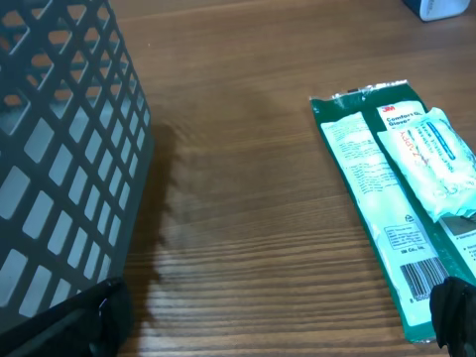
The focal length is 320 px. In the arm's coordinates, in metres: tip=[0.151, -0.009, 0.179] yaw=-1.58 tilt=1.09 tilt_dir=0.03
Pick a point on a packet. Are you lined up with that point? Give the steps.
Packet: pixel (454, 184)
Spot straight below the gripper: below the picture
Error right in the picture ≈ 0.145 m
Error up in the picture ≈ 0.142 m
Picture right, in the arm's axes = (cos(yaw), sin(yaw)) = (cos(-1.58), sin(-1.58)) = (-0.009, -1.000)
Picture up, in the arm's axes = (-sin(yaw), cos(yaw)) = (1.000, -0.009)
Move = error right · picture right + error up · picture up = 0.145 · (-0.009, -1.000) + 0.142 · (1.000, -0.009) = (0.141, -0.146) m
Goal = tip + move = (0.151, -0.009) + (0.141, -0.146) = (0.292, -0.155) m
Distance to move = √(0.141² + (-0.146)²) = 0.203 m
Lined up (within 0.02 m)? 0.203 ≥ 0.02, so no
